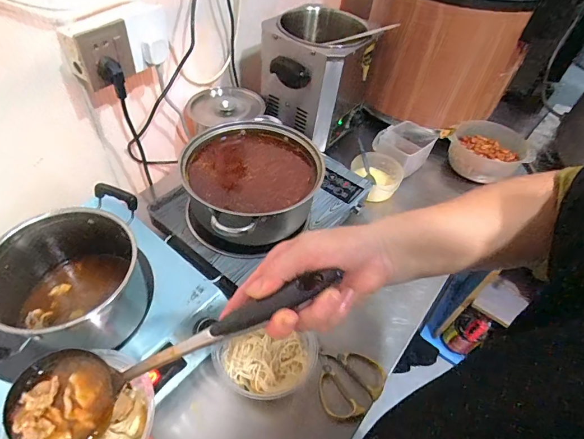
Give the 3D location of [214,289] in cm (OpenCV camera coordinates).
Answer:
(-11.8, 10.8, 54.7)

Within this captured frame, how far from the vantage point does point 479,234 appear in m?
0.324

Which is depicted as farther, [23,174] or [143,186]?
[143,186]

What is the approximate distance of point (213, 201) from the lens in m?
0.556

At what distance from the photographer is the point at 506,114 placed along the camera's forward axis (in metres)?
1.100

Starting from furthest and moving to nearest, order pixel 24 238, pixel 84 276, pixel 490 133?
pixel 490 133 → pixel 84 276 → pixel 24 238

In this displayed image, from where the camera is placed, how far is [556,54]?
94.0 cm

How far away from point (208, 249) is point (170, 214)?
0.328 feet

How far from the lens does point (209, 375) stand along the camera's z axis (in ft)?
1.663

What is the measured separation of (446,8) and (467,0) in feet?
0.116

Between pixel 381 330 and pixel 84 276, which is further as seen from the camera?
pixel 381 330

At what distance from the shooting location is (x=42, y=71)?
0.558m

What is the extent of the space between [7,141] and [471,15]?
84.9cm

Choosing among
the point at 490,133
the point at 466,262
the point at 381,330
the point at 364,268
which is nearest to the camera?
the point at 364,268

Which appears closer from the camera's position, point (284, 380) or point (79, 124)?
point (284, 380)

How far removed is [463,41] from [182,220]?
0.697m

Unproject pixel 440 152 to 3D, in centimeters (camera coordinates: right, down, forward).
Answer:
(33.6, -15.1, 85.4)

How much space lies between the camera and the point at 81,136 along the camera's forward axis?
0.662 meters

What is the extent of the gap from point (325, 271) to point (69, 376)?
0.273 m

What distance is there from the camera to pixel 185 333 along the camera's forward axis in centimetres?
51.0

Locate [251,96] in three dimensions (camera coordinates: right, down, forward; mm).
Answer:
(-99, -293, 880)

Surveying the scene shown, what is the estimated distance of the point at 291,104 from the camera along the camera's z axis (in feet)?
2.797

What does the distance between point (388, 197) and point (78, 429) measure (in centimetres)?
65.0
